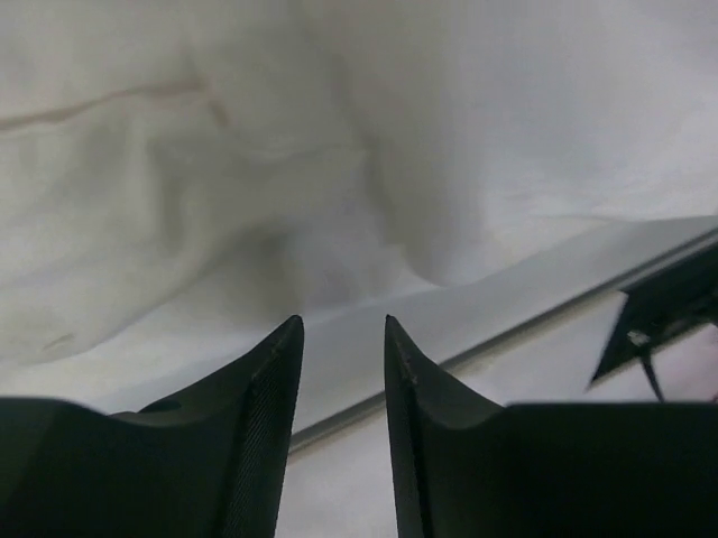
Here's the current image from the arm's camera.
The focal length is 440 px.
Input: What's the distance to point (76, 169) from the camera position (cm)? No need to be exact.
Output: I'd say 11 centimeters.
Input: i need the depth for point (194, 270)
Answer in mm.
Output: It's 138 millimeters away.
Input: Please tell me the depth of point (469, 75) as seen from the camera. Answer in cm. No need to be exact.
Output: Its depth is about 13 centimeters.
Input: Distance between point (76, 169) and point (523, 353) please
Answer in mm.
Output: Close to 236 millimeters.
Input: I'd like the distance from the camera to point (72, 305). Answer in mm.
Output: That's 129 millimeters.
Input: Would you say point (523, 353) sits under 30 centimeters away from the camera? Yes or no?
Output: yes
